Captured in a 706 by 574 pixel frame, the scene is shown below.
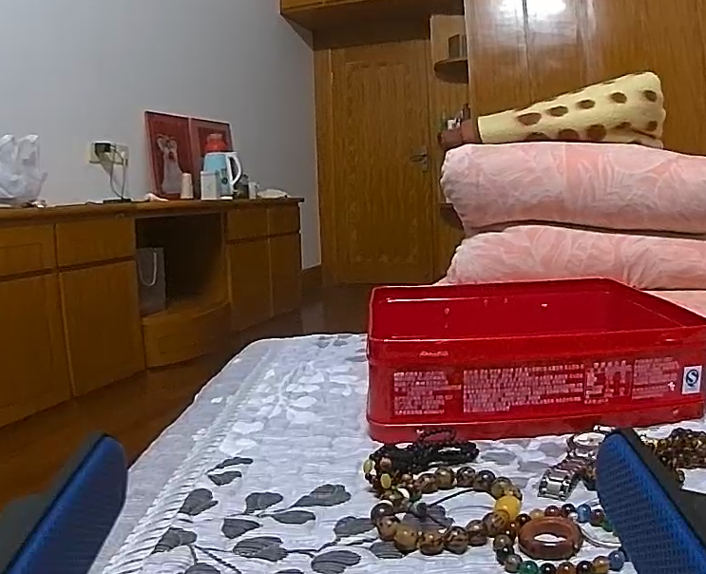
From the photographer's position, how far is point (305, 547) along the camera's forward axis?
24.6 centimetres

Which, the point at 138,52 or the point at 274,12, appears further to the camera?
the point at 274,12

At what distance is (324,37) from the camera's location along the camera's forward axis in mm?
4272

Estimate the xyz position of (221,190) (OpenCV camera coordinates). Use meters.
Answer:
(-0.590, -0.431, 2.559)

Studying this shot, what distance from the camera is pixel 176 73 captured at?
9.207 ft

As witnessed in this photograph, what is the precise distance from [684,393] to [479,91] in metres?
3.415

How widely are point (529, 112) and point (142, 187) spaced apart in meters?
1.973

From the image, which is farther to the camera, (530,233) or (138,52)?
(138,52)

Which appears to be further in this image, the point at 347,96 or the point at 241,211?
the point at 347,96

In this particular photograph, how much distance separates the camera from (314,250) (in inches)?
172.79

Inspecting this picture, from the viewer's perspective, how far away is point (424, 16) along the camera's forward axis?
12.844 ft

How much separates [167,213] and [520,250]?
54.09 inches

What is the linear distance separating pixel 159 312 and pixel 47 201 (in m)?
0.648

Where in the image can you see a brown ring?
(547, 538)

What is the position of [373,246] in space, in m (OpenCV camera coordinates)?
(0.155, -0.299, 4.331)

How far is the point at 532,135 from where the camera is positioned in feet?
3.944

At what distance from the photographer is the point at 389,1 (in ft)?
11.979

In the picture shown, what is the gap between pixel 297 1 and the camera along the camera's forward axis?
3.769 meters
